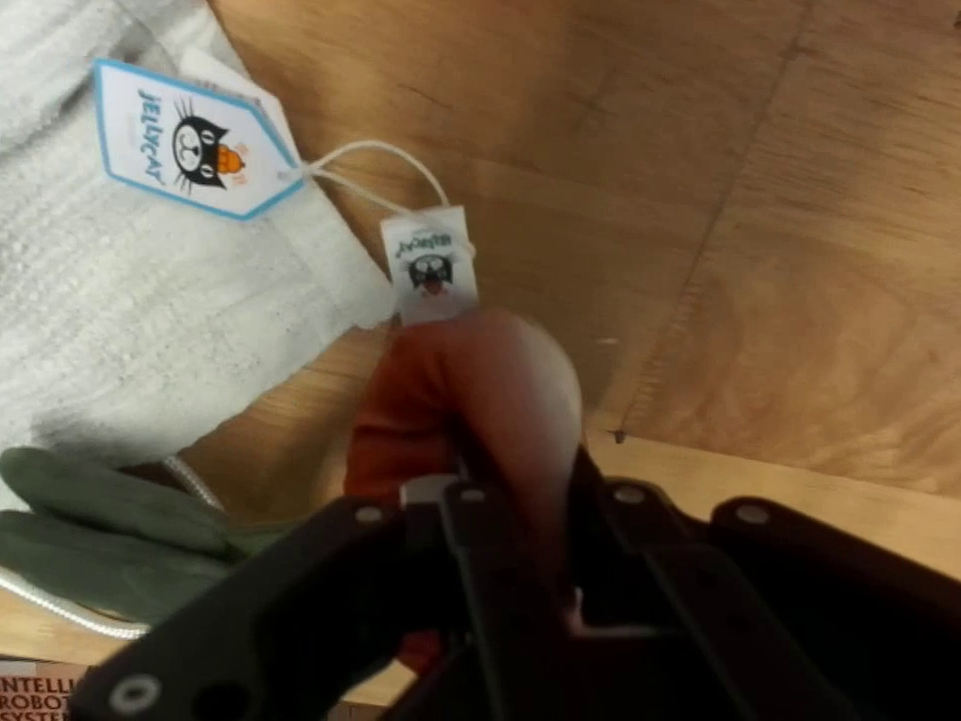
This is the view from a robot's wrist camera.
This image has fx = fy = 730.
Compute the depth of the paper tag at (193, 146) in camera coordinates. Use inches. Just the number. 7.5
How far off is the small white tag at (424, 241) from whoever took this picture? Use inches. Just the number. 6.8
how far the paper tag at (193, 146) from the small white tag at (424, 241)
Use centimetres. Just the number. 6.7
